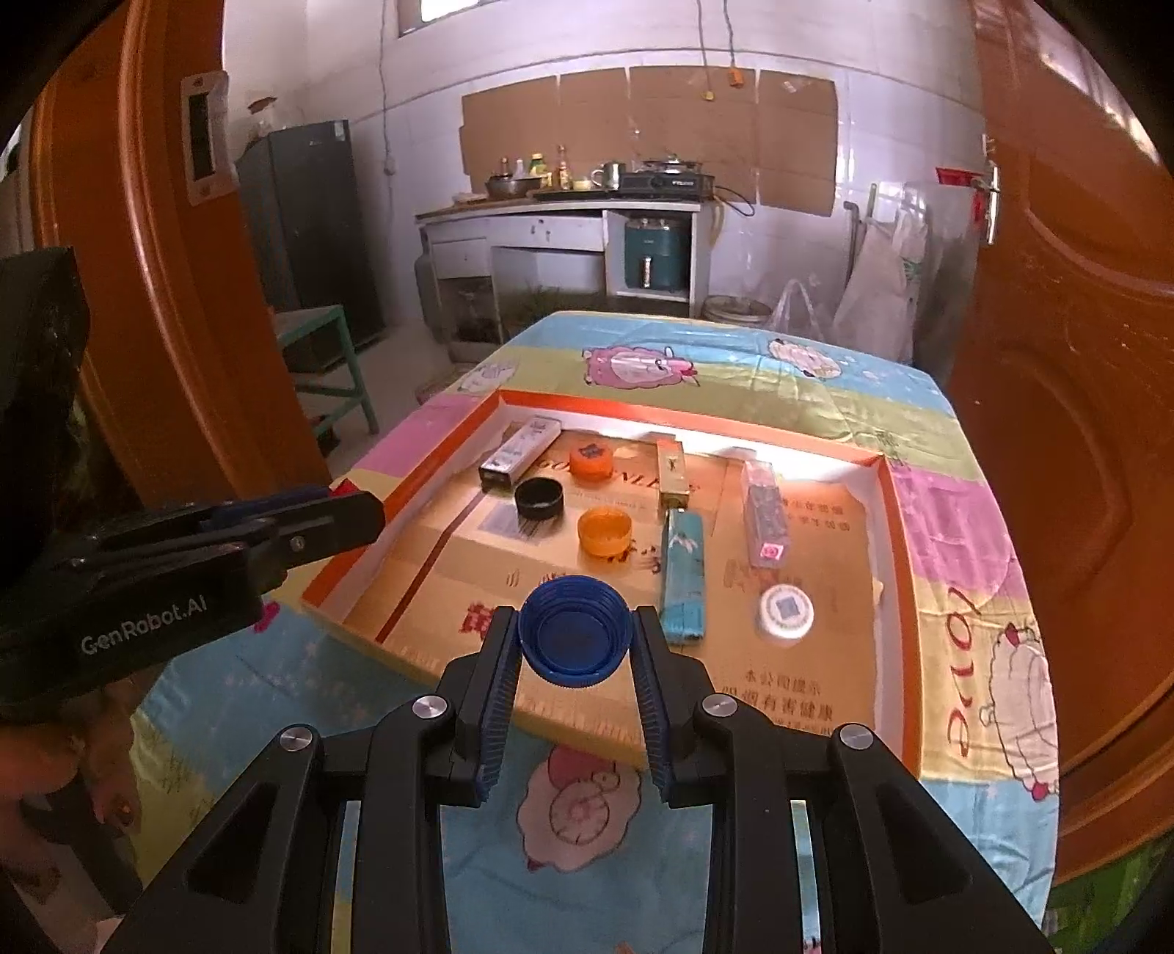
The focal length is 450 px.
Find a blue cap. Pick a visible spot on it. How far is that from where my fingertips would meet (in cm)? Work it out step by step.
Where the fingertips would meet: at (582, 627), depth ≈ 12.9 cm
Blue cap: at (572, 624), depth ≈ 11.9 cm
Ahead = object depth − fingertip depth = 11.9 − 12.9 = -1.0 cm
Right of the fingertips ≈ -0.3 cm
Down from the fingertips ≈ -0.4 cm
Total distance = √(ahead² + right² + down²) = √((-1.0)² + (-0.3)² + (-0.4)²) = 1.1 cm
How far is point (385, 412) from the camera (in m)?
1.788
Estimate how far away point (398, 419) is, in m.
1.733
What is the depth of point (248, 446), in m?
0.256
